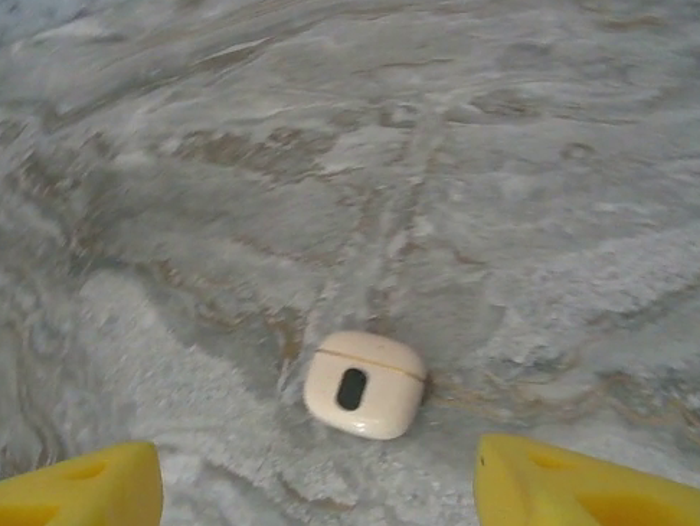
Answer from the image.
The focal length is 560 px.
Operator: Distance from camera to pixel 81,277 minus distance to the marble-pattern table near 540,123: what is it in mm? Number only.
Robot: 53
Operator: How far away does pixel 163,293 sit from the point where this was shot in mm? Number only.
Robot: 335
Operator: is pixel 406,45 behind pixel 661,91 depth-wise
Write 1 for yes and 0 for no.
Robot: 1
